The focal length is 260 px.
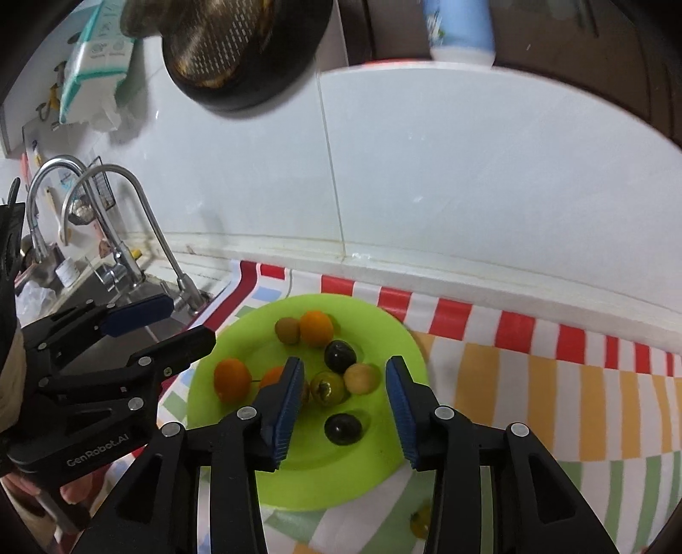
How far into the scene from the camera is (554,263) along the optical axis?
0.651 ft

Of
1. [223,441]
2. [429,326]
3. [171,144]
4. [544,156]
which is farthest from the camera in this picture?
[171,144]

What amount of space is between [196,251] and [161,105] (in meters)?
0.266

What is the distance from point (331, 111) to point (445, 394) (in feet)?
0.891

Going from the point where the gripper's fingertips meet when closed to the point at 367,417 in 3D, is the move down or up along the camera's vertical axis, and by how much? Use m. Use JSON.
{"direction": "down", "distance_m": 0.063}

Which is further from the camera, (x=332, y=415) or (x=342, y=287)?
(x=342, y=287)

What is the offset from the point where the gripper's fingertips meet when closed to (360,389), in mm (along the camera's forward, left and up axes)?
(72, -11, -41)

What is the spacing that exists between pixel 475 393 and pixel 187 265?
499mm

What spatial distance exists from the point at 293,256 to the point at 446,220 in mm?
186

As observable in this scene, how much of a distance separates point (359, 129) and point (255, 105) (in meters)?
0.116

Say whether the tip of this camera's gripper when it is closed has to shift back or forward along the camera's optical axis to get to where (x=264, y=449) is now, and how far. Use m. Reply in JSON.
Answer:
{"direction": "back", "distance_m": 0.065}

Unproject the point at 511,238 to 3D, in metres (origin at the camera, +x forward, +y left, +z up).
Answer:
(0.208, -0.156, 0.051)

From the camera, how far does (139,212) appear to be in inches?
17.77

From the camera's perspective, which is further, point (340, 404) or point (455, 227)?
point (455, 227)

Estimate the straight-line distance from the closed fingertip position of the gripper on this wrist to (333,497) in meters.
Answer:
0.102

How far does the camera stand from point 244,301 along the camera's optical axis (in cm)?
33.6

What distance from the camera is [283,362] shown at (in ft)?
0.810

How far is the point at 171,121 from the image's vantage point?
0.257 m

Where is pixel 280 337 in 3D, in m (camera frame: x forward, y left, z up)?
(0.256, 0.065, -0.045)

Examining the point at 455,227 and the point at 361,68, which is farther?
the point at 455,227

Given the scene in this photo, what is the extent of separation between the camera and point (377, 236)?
273 millimetres

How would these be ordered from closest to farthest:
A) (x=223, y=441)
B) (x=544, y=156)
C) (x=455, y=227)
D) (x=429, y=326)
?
(x=223, y=441) < (x=544, y=156) < (x=455, y=227) < (x=429, y=326)

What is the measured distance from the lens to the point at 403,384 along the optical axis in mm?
95

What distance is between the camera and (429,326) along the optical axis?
26.2 cm

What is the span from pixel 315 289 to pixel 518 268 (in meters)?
0.232

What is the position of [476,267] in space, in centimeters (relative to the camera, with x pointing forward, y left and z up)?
(24.3, -13.4, 2.6)

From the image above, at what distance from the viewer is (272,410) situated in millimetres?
78
